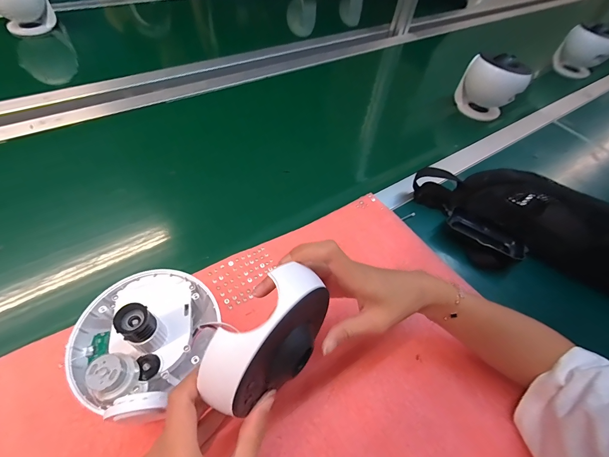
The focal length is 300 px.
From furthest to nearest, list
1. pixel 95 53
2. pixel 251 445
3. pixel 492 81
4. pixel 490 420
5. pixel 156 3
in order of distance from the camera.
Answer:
pixel 95 53, pixel 156 3, pixel 492 81, pixel 490 420, pixel 251 445

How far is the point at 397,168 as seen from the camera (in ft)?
3.349

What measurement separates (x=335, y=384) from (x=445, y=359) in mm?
131

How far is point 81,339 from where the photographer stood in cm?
25.6

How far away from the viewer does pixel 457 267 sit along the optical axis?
0.448 m

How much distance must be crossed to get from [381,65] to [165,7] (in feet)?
2.485

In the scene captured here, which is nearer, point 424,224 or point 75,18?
point 424,224

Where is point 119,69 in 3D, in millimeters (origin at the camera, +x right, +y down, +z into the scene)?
(-843, -727, 1389)

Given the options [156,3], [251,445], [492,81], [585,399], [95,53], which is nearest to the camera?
[251,445]

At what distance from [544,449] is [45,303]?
0.532m

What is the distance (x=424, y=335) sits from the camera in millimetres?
357

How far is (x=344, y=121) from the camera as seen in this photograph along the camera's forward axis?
4.023 feet

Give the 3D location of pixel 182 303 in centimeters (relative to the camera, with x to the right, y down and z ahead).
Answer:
(-11.3, 6.9, 28.1)

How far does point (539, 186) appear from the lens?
1.428 ft

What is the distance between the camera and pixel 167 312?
0.275 meters

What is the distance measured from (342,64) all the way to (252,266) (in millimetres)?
1041

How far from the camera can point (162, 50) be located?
1.411 meters

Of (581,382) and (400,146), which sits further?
(400,146)

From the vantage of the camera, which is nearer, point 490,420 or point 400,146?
point 490,420

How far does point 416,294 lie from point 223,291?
0.221 m

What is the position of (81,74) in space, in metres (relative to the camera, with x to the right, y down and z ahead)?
(-0.976, -0.674, 1.332)

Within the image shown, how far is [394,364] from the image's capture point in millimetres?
334

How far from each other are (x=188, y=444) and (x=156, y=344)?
103mm
